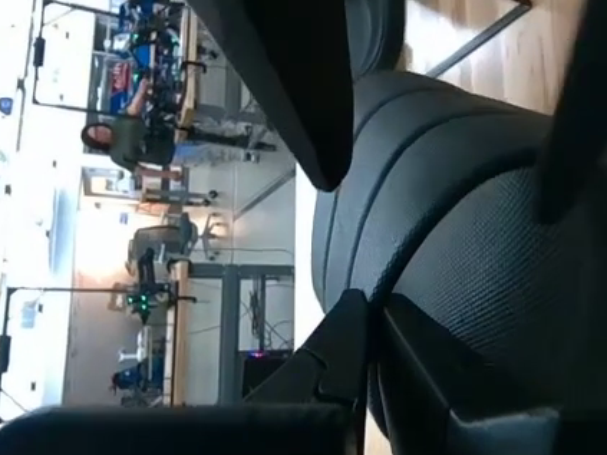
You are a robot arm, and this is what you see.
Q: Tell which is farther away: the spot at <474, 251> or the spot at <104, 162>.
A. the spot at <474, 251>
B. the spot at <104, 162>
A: B.
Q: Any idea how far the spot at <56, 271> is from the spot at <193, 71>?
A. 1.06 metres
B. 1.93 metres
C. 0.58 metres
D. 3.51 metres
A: B.
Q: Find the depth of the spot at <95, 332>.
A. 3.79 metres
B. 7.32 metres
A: A.
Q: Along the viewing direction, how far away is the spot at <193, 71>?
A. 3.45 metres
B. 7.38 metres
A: A.
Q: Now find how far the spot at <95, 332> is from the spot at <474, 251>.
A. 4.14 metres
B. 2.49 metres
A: A.
